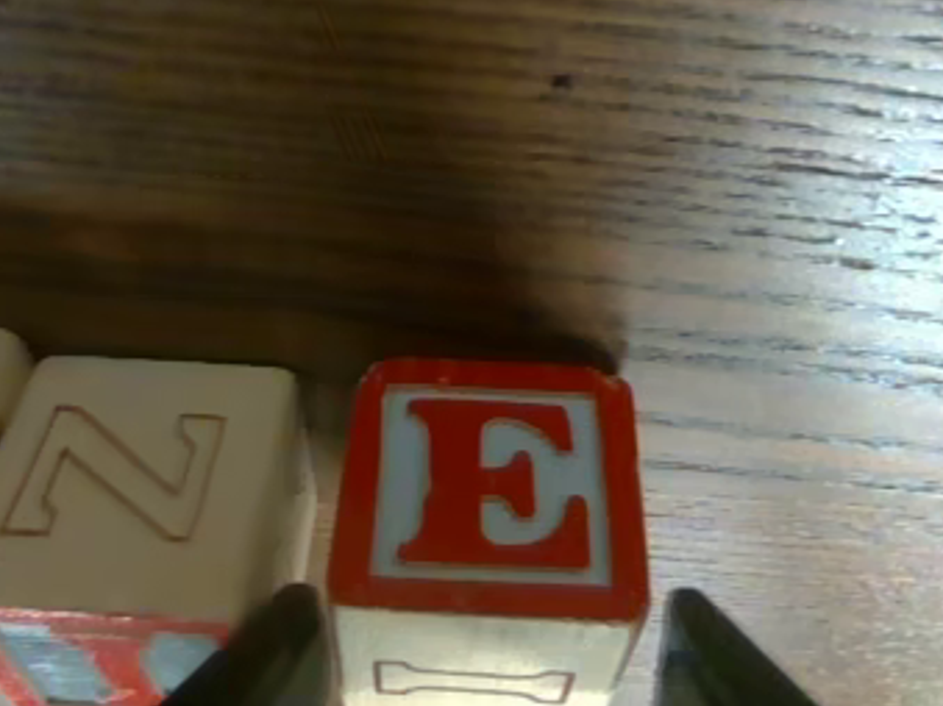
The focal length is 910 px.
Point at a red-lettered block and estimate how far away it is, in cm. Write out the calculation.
Pixel: (485, 560)
Edges: (336, 539), (644, 555)
Size in the image = √((644 − 336)² + (555 − 539)²) = 308 px
True size ≈ 2.9 cm
Distance from the camera = focal length × true size / size in the image = 910 × 2.9 / 308 = 8.6 cm
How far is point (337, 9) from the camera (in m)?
0.072
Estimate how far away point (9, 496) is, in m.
0.089
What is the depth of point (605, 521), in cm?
8.8
